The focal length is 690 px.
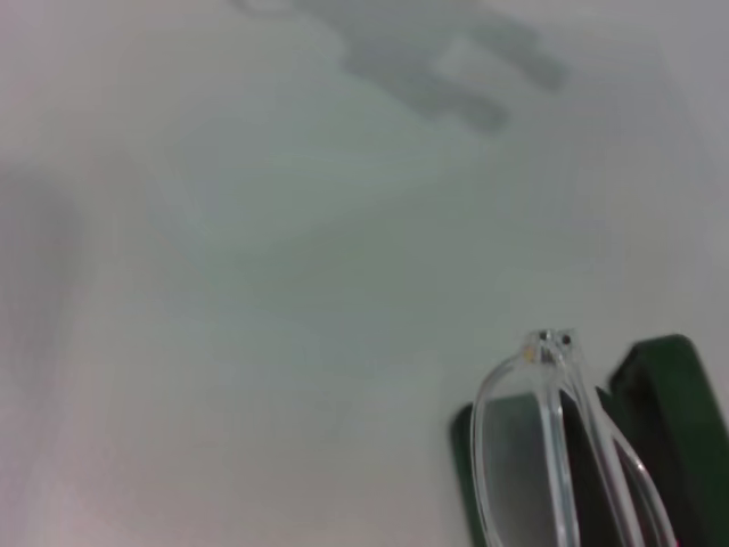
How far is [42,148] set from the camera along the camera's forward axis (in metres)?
0.318

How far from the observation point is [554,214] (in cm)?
34.7

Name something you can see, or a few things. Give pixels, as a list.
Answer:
- green glasses case (669, 393)
- clear glasses (546, 393)

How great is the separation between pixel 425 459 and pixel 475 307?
2.93 inches

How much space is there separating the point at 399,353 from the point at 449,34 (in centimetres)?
19.0

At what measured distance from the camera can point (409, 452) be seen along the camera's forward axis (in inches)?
11.30

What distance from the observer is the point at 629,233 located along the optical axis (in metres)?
0.348

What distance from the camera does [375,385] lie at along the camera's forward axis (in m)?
0.297

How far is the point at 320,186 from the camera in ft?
1.096

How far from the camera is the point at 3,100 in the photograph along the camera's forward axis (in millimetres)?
325

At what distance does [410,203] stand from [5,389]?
0.631 feet

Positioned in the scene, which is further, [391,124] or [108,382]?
[391,124]

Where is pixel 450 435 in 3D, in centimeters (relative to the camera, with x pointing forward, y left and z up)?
(29.3, -3.3, -6.8)

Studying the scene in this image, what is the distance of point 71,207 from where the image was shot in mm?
308

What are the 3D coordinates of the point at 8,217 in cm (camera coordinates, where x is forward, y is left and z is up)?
(30.1, 15.7, 2.6)

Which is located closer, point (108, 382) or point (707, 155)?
point (108, 382)

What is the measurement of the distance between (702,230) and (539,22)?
149 millimetres
